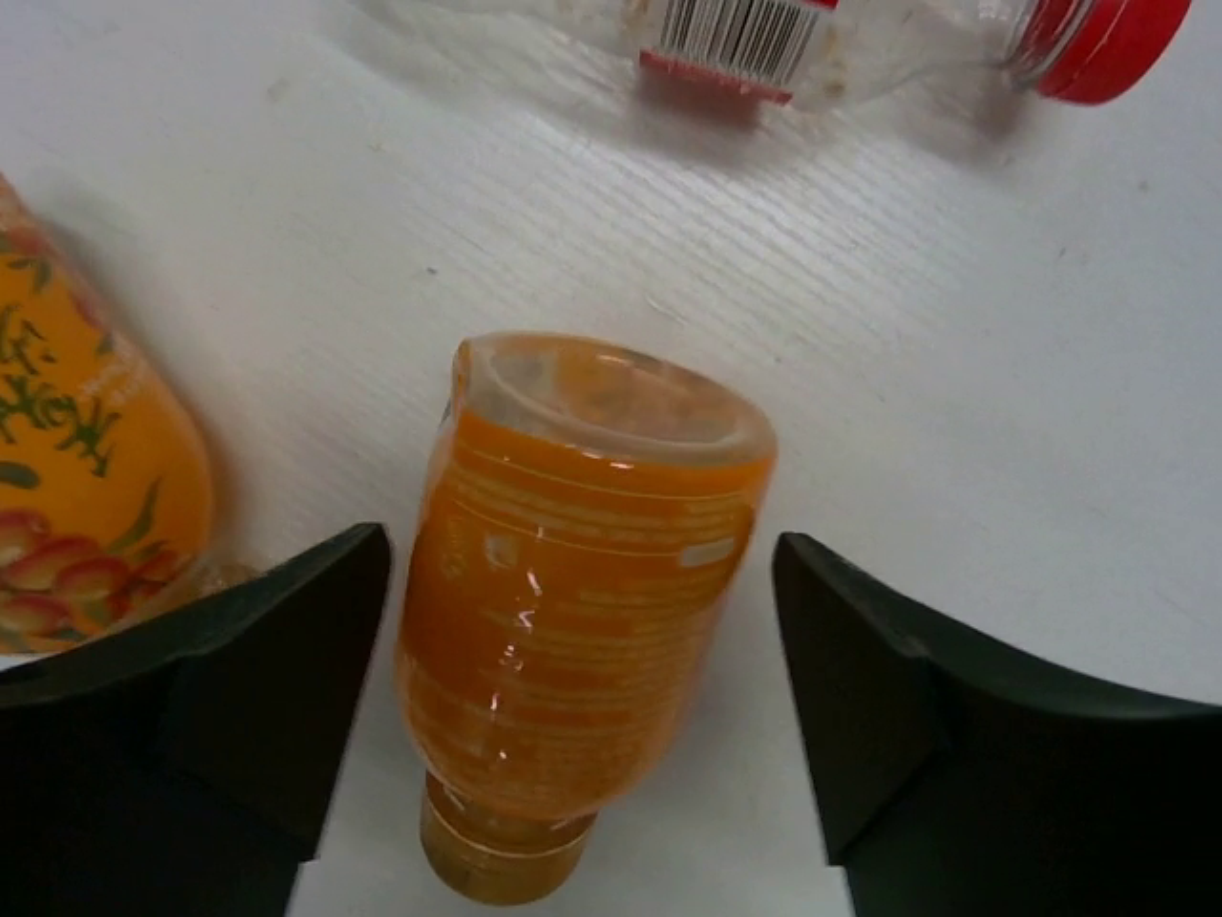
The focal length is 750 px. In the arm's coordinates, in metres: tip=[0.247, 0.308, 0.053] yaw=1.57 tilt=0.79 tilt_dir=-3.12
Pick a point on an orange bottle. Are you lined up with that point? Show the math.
Orange bottle: at (600, 476)
Spot straight below the gripper: (579, 553)
Offset right in the image ≈ 0.005 m
Offset up in the image ≈ 0.018 m
Image right, in the arm's axes = (cos(yaw), sin(yaw)) = (cos(1.57), sin(1.57)) = (0.001, 1.000)
Image up, in the arm's axes = (-sin(yaw), cos(yaw)) = (-1.000, 0.001)
Move = offset right * image right + offset up * image up = 0.005 * (0.001, 1.000) + 0.018 * (-1.000, 0.001) = (-0.018, 0.005) m
Goal = tip + move = (0.247, 0.308) + (-0.018, 0.005) = (0.229, 0.313) m
Distance to move = sqrt((-0.018)^2 + 0.005^2) = 0.019 m
Lined up (within 0.02 m)? 0.019 < 0.02, so yes
